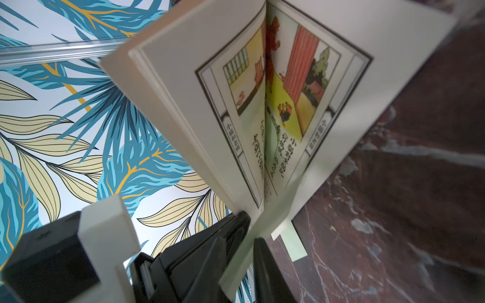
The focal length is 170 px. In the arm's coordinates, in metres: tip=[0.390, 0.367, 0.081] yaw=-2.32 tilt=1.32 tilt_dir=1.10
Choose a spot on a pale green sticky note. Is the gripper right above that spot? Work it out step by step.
Pale green sticky note: at (290, 238)
Spot straight below the gripper: (239, 245)
Error right in the image ≈ -0.026 m, ignoring height (the point only appears right of the landing spot because of the viewpoint)
Error up in the image ≈ -0.094 m, ignoring height (the point only appears above the landing spot because of the viewpoint)
Image right, in the arm's axes = (cos(yaw), sin(yaw)) = (cos(-2.32), sin(-2.32)) = (-0.681, -0.732)
Image up, in the arm's axes = (-sin(yaw), cos(yaw)) = (0.732, -0.681)
Move = error right * image right + error up * image up = -0.026 * (-0.681, -0.732) + (-0.094) * (0.732, -0.681) = (-0.051, 0.083) m
Goal = tip + move = (0.390, 0.367) + (-0.051, 0.083) = (0.339, 0.450) m
Length of the move = sqrt((-0.051)^2 + 0.083^2) = 0.097 m
Lined up (within 0.02 m)? 0.097 >= 0.02, so no
